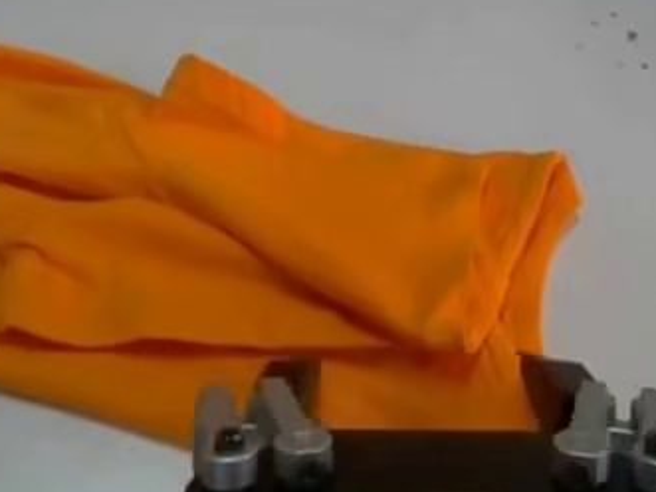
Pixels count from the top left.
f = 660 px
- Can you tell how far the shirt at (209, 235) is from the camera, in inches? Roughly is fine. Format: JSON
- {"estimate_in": 11}
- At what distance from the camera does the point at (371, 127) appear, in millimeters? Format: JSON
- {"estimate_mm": 355}
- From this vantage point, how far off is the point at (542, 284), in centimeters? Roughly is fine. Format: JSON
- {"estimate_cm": 28}
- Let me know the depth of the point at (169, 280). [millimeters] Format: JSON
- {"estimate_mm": 261}
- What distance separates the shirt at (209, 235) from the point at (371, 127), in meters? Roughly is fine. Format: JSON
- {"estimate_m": 0.12}
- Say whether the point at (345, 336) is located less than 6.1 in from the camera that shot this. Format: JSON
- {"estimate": false}
